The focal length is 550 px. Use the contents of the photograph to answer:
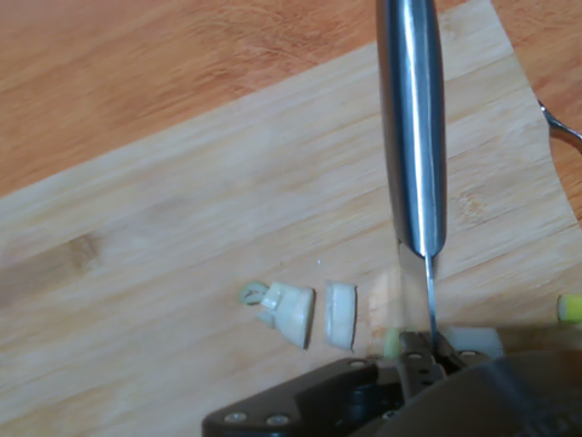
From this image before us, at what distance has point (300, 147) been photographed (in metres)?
0.294

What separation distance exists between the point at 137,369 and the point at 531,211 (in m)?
0.220

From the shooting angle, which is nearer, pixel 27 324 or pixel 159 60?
pixel 27 324

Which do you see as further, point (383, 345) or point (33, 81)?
point (33, 81)

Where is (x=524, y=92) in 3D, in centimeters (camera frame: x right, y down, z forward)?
(12.4, -6.7, 28.4)

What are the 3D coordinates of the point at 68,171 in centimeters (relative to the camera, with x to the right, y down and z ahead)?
(-11.9, -2.5, 30.4)

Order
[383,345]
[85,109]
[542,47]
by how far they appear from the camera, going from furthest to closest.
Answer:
1. [85,109]
2. [542,47]
3. [383,345]

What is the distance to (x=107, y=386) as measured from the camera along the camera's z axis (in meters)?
0.291

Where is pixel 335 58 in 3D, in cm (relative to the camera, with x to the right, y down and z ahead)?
(2.4, -8.6, 29.7)

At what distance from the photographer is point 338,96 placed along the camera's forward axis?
295 millimetres

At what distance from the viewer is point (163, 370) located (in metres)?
0.289

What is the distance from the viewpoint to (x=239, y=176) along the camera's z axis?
0.295 meters

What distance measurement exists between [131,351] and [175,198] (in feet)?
0.271

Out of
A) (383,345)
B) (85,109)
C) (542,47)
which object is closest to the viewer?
(383,345)

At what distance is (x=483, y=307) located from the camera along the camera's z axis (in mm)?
277

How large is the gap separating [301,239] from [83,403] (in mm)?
140

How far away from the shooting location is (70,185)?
303mm

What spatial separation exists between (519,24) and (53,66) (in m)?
0.269

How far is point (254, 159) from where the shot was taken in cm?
29.6

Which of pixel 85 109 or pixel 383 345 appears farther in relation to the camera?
pixel 85 109

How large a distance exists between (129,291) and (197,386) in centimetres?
6.1

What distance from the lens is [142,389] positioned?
11.39 inches

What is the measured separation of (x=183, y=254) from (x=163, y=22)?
13.7 centimetres
